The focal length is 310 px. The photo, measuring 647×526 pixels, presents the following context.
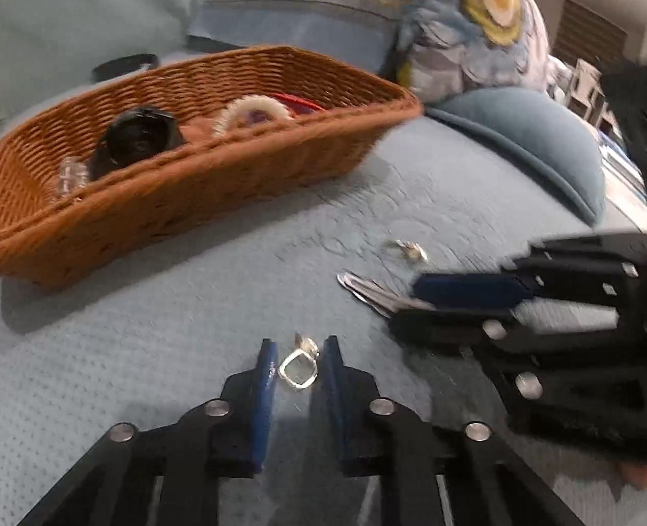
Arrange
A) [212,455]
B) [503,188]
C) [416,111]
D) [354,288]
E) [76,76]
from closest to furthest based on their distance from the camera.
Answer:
[212,455]
[354,288]
[416,111]
[503,188]
[76,76]

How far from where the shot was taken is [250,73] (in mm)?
261

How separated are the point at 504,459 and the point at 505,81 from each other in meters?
0.512

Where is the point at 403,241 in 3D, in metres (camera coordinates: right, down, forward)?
(0.047, -0.013, 0.179)

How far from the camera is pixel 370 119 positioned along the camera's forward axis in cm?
15.3

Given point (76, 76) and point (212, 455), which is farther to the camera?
point (76, 76)

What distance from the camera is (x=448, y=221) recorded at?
20.0 centimetres

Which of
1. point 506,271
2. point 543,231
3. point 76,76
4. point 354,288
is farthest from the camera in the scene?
point 76,76

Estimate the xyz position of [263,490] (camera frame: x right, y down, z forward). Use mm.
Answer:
(-20, 81, 88)

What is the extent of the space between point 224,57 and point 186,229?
192mm

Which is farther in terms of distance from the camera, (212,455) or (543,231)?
(543,231)

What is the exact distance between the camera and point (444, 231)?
0.192 metres

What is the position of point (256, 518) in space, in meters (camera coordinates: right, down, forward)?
(-0.022, 0.089, 0.081)

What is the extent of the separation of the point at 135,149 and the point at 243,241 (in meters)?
0.087

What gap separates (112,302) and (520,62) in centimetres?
60.0

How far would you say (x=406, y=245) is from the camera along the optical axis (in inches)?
6.88

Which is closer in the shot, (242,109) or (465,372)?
(465,372)

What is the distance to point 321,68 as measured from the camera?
9.28 inches

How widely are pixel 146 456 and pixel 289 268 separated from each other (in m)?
0.112

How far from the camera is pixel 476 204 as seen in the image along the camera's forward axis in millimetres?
224

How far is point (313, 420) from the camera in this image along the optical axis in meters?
0.109

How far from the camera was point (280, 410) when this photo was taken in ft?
0.361

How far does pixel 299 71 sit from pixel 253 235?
0.187 meters
